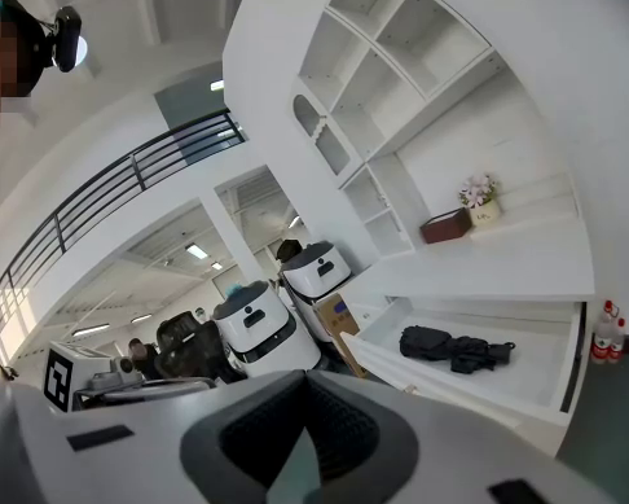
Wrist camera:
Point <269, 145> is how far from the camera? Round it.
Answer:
220 centimetres or so.
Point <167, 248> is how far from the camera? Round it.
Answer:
317 centimetres or so.
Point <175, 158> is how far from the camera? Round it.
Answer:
239 centimetres or so.
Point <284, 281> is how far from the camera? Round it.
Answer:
188 centimetres or so.
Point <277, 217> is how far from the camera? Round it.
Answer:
476 centimetres or so.
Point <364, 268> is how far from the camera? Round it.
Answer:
186 centimetres or so.
